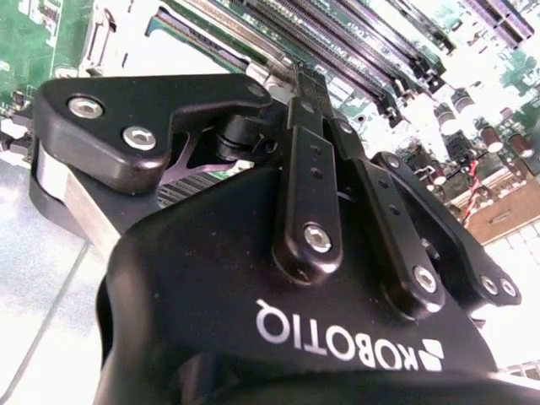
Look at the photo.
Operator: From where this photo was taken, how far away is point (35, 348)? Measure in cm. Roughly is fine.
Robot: 15 cm
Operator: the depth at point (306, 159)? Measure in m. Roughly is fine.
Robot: 0.08 m
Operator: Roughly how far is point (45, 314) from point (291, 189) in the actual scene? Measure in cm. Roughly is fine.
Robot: 15 cm
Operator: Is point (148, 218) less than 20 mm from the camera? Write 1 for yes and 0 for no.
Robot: 0
